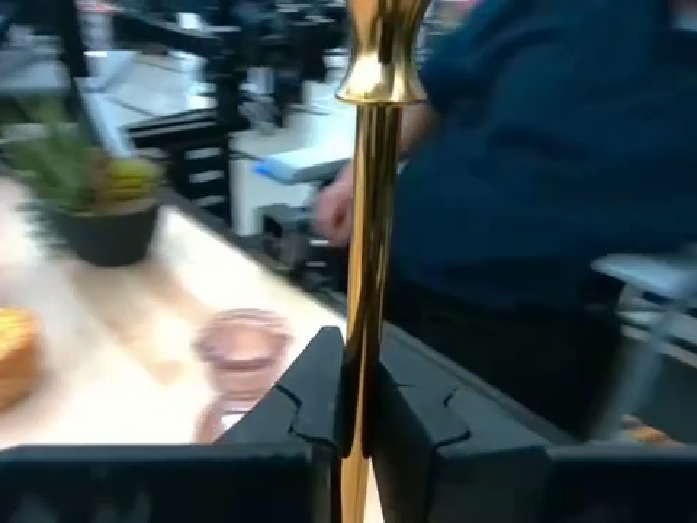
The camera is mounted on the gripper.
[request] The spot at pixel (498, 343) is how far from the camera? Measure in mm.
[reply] Maybe 463 millimetres.
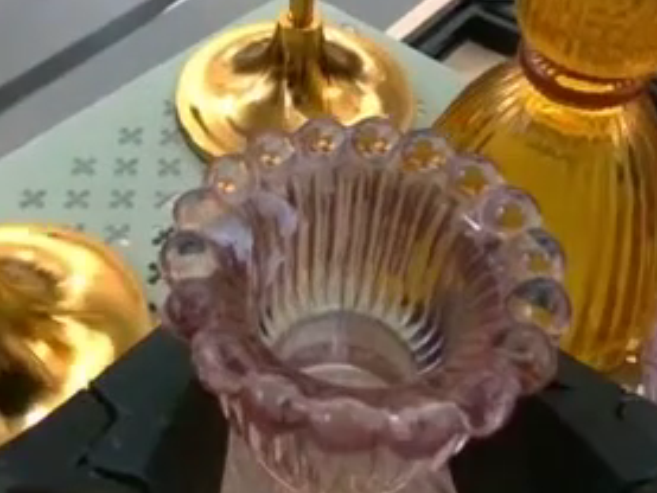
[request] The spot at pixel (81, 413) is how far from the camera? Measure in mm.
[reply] Maybe 69 millimetres.
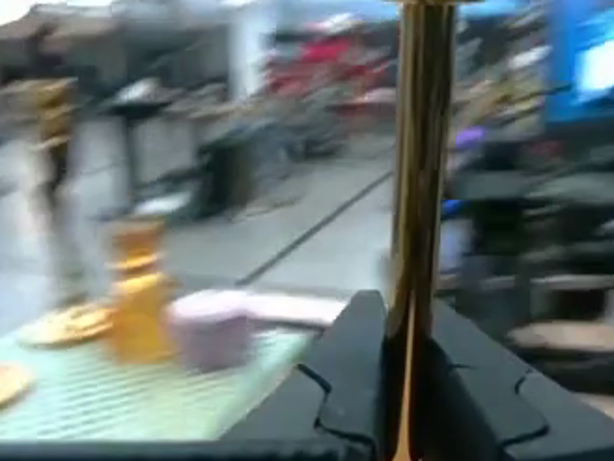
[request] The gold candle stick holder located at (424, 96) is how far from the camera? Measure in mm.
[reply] Maybe 71 millimetres.
